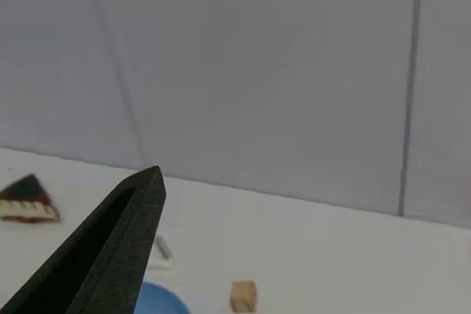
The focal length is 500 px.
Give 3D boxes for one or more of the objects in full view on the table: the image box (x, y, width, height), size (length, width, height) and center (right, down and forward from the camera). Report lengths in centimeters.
1. small wooden cube: [230, 281, 27, 32]; [2.8, 2.6, 2.7]; [1.0, 16.1, 54.9] cm

